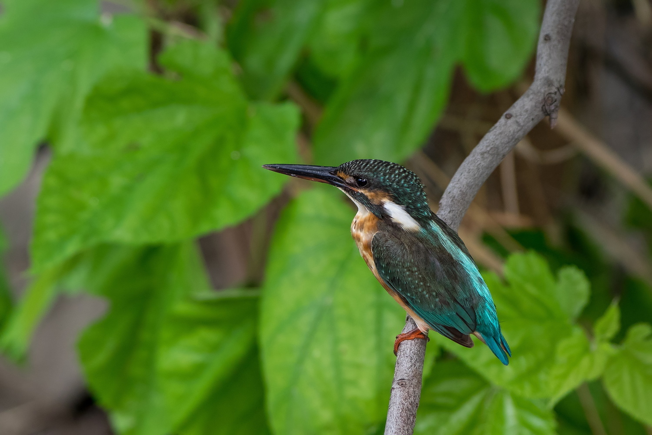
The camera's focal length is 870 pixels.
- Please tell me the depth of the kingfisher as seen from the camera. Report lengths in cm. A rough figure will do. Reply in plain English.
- I'd estimate 36 cm.
